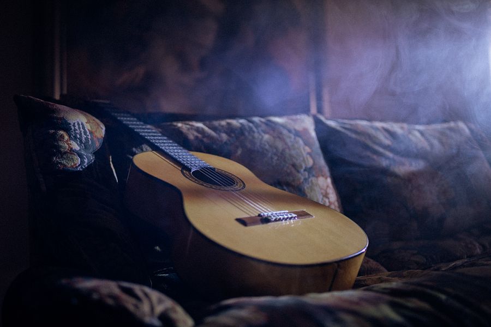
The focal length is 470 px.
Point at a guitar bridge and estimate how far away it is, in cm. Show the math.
Location: (273, 217)
Opposite edges: (237, 221), (313, 216)
Apparent span = √((313 - 237)² + (221 - 216)²) = 76 px
Actual span ≈ 17.6 cm
Depth = focal length × actual span / apparent span = 470 × 17.6 / 76 = 108.8 cm
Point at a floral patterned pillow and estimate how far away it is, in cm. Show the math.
Location: (264, 151)
Opposite edges: (158, 125), (330, 175)
Apparent span = √((330 - 158)² + (175 - 125)²) = 179 px
Actual span ≈ 60.4 cm
Depth = focal length × actual span / apparent span = 470 × 60.4 / 179 = 158.6 cm
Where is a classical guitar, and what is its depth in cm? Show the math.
Location: (238, 225)
Opposite edges: (111, 114), (353, 279)
Apparent span = √((353 - 111)² + (279 - 114)²) = 293 px
Actual span ≈ 65.5 cm
Depth = focal length × actual span / apparent span = 470 × 65.5 / 293 = 105.1 cm
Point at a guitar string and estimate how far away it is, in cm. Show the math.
Location: (188, 161)
Opposite edges: (109, 112), (273, 210)
Apparent span = √((273 - 109)² + (210 - 112)²) = 191 px
Actual span ≈ 54.2 cm
Depth = focal length × actual span / apparent span = 470 × 54.2 / 191 = 133.4 cm
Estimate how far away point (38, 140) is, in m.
1.15
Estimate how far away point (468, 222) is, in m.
1.75
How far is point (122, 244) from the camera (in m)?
1.05
